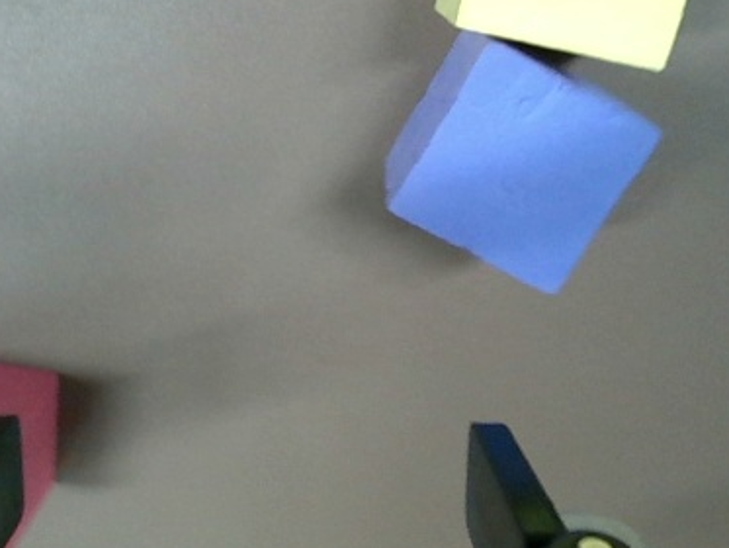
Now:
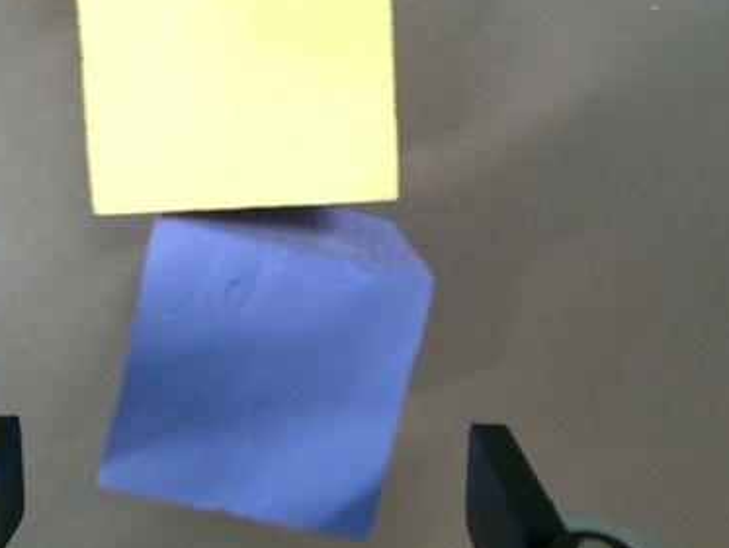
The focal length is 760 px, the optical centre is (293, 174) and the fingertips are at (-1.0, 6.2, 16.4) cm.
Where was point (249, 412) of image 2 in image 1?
[506, 188]
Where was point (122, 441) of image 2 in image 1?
[414, 184]
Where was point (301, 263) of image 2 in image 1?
[576, 97]
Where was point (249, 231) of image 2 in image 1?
[546, 66]
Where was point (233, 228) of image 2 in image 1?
[537, 61]
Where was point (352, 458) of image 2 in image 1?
[563, 239]
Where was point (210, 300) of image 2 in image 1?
[505, 106]
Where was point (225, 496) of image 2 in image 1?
[470, 239]
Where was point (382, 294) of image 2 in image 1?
[623, 133]
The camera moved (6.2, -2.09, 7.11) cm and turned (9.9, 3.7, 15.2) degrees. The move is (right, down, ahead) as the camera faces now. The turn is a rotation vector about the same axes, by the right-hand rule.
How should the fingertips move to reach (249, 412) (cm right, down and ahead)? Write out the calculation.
Same point in image 1: (506, 188)
Lens distortion: small
Corrected for the turn = (506, 188) rotated by (-9.9, -3.7, -15.2) degrees = (470, 268)
Parallax in x = 470 − 249 = 221 px
Pixels from centre = 470 − 293 = 177 px
Depth = (focal length × move right − pixels from centre × move ahead) ÷ parallax = (760 × 6.2 − 177 × 7.11) ÷ 221 = (4712 − 1258.47) ÷ 221 = 3453.53 ÷ 221 = 15.6 cm
Right of the camera = (x − centre x) × depth ÷ focal length = (249 − 293) × 15.6 ÷ 760 = -0.9 cm
Down from the camera = (y − centre y) × depth ÷ focal length = (412 − 174) × 15.6 ÷ 760 = 4.9 cm
Offset = (right, down, depth) − fingertips = (-0.9, 4.9, 15.6) − (-1.0, 6.2, 16.4) = (0.1, -1.3, -0.8) cm
Would closing now pinch that exact spot? maybe
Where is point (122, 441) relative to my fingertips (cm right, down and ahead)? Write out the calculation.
Same point in image 1: (414, 184)
Lens distortion: small
Corrected for the turn = (414, 184) rotated by (-9.9, -3.7, -15.2) degrees = (382, 289)
Parallax in x = 382 − 122 = 260 px
Pixels from centre = 382 − 293 = 89 px
Depth = (focal length × move right − pixels from centre × move ahead) ÷ parallax = (760 × 6.2 − 89 × 7.11) ÷ 260 = (4712 − 632.79) ÷ 260 = 4079.21 ÷ 260 = 15.7 cm
Right of the camera = (x − centre x) × depth ÷ focal length = (122 − 293) × 15.7 ÷ 760 = -3.5 cm
Down from the camera = (y − centre y) × depth ÷ focal length = (441 − 174) × 15.7 ÷ 760 = 5.5 cm
Offset = (right, down, depth) − fingertips = (-3.5, 5.5, 15.7) − (-1.0, 6.2, 16.4) = (-2.5, -0.7, -0.7) cm
Would closing now pinch that exact spot? maybe
